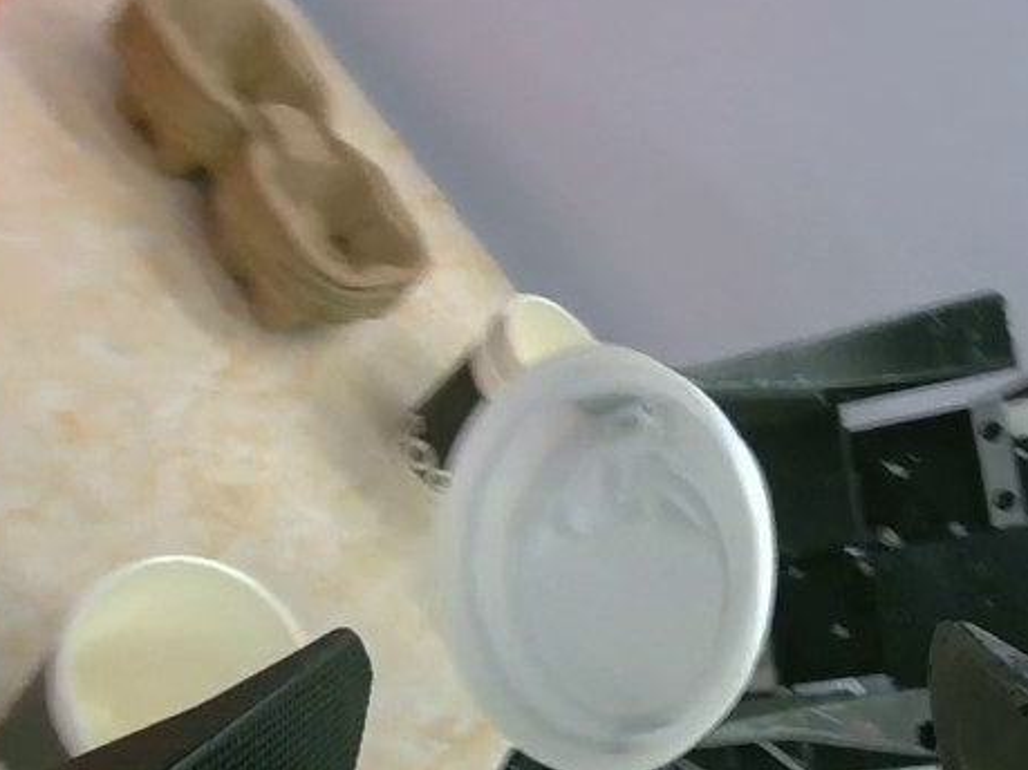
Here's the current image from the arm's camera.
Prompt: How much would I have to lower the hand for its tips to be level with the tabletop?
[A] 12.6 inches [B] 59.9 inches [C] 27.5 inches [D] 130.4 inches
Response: [A]

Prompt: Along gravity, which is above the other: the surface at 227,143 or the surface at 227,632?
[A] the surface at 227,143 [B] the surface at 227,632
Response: [B]

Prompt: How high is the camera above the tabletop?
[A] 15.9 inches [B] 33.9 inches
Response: [A]

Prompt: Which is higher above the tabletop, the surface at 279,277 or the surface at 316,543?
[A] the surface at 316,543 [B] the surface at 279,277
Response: [B]

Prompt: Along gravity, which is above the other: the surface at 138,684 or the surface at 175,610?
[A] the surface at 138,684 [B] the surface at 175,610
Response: [B]

